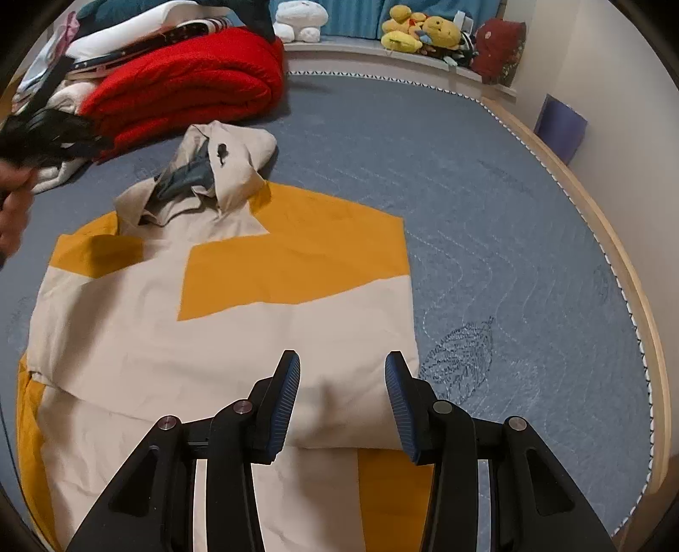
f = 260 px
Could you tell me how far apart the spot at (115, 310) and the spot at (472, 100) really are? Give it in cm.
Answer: 135.8 cm
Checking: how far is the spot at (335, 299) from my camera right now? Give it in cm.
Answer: 26.4 cm
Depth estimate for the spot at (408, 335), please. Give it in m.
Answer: 0.242 m
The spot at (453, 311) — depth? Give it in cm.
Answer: 28.4 cm
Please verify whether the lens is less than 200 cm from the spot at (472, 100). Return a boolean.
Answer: true
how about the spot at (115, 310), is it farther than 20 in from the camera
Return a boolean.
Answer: false
